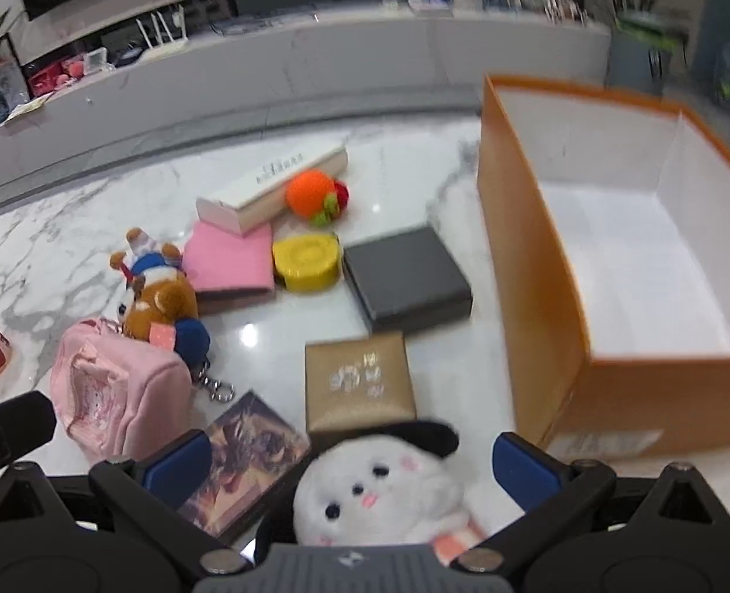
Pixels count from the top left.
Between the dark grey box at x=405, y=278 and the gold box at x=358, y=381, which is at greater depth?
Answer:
dark grey box
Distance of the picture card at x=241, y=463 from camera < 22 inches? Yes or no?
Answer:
yes
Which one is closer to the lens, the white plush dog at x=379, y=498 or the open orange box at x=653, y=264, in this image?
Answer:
white plush dog
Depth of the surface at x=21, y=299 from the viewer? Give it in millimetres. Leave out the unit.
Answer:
371
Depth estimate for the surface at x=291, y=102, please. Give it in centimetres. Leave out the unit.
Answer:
153.3
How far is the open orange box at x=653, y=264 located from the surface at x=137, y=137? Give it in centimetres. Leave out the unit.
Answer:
180.7
